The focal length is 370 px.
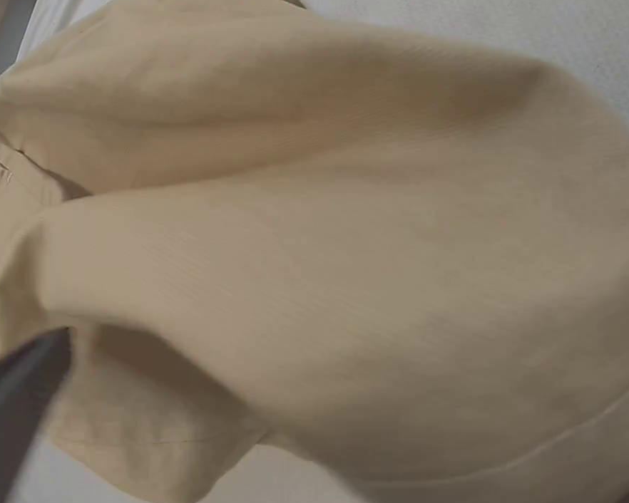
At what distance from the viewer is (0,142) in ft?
0.55

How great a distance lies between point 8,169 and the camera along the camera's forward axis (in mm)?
170

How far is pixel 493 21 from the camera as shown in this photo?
0.10 metres

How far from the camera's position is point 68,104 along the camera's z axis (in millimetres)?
109

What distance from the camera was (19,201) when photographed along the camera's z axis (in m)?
0.17

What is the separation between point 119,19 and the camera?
126mm

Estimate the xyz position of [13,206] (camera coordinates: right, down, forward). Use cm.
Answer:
(-17.1, -1.7, 16.7)

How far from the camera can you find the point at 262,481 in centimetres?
13.9

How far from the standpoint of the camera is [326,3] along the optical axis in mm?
138

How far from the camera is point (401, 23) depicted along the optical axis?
0.392 feet
